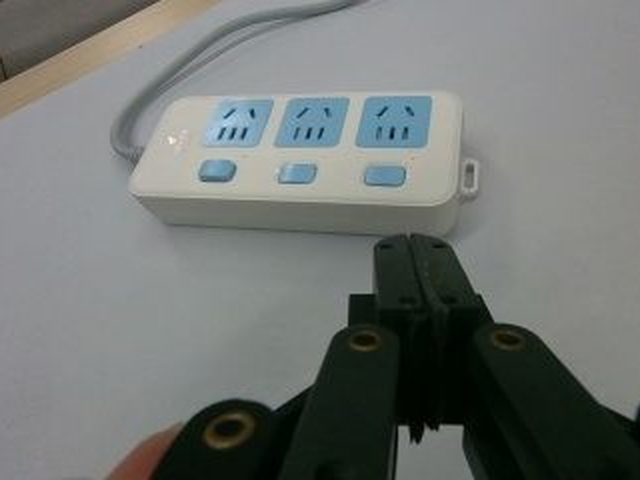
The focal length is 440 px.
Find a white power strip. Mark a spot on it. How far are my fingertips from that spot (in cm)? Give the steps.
Where the fingertips would meet: pixel (411, 269), depth ~ 11.4 cm
White power strip: pixel (325, 163), depth ~ 20.5 cm
Forward = object depth - fingertip depth = 20.5 - 11.4 = 9.1 cm
Right of the fingertips ~ -3.3 cm
Down from the fingertips ~ -4.4 cm
Distance = sqrt(forward**2 + right**2 + down**2) = sqrt(9.1**2 + (-3.3)**2 + (-4.4)**2) = 10.6 cm
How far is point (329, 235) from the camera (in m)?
0.222
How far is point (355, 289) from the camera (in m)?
0.205
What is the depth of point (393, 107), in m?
0.216
